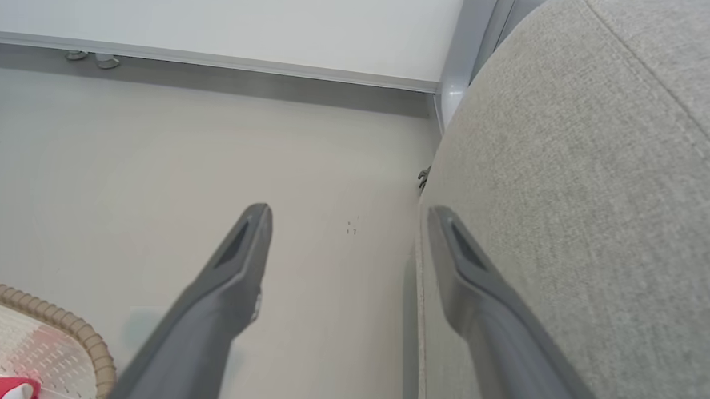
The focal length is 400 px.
Compute the norm of the vector from the spot at x=297, y=203 to the seat at x=623, y=216. (Unit: inches)
Around 16.0 inches.
how far away is the spot at x=484, y=5 from the spot at x=652, y=42
(Unit: inches)
Around 15.5 inches.
Next: depth of the spot at x=584, y=29 minus depth of the seat at x=623, y=216. (Unit: inches)
Around 2.6 inches.
Pick the farther one: the spot at x=652, y=42 or the spot at x=649, y=373.
The spot at x=652, y=42.
Distance to the spot at x=484, y=5 exceeds distance to the spot at x=385, y=389 by how much (inches)?
Around 5.5 inches.
Given the spot at x=665, y=396 and the spot at x=297, y=203, return the one closer to the camera.
The spot at x=665, y=396.
